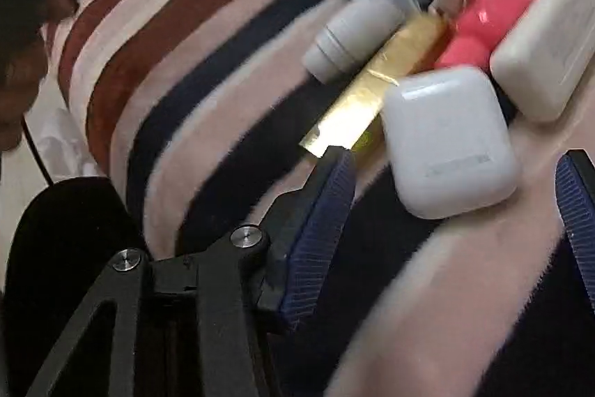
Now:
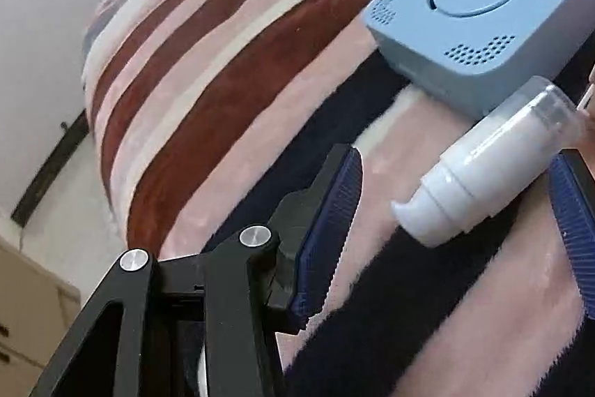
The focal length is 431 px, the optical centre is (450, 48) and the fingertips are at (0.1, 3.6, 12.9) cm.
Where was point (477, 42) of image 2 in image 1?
out of view
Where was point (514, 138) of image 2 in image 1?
[371, 10]
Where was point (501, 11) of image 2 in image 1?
out of view
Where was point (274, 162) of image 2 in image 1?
[230, 35]
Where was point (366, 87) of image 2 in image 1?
out of view
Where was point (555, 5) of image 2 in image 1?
out of view
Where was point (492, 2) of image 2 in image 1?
out of view
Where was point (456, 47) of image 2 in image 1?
out of view
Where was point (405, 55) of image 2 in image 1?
out of view
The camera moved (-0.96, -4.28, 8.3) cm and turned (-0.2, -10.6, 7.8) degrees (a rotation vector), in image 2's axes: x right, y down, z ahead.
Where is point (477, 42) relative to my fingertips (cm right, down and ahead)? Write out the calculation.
In image 1: out of view, so can't triangulate
Depth by eye: about 14.3 cm
Right of the camera = (x - centre x) * depth / focal length = (477 - 450) * 14.3 / 431 = 0.9 cm
Down from the camera = (y - centre y) * depth / focal length = (42 - 48) * 14.3 / 431 = -0.2 cm
From the fingertips = (right, down, depth) - fingertips = (0.9, -0.2, 14.3) - (0.1, 3.6, 12.9) = (0.8, -3.8, 1.4) cm
Between the fingers? no
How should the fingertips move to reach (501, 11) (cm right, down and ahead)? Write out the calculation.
In image 1: out of view, so can't triangulate
Depth by eye: about 15.0 cm
Right of the camera = (x - centre x) * depth / focal length = (501 - 450) * 15.0 / 431 = 1.8 cm
Down from the camera = (y - centre y) * depth / focal length = (11 - 48) * 15.0 / 431 = -1.3 cm
From the fingertips = (right, down, depth) - fingertips = (1.8, -1.3, 15.0) - (0.1, 3.6, 12.9) = (1.7, -4.9, 2.1) cm
Between the fingers? no
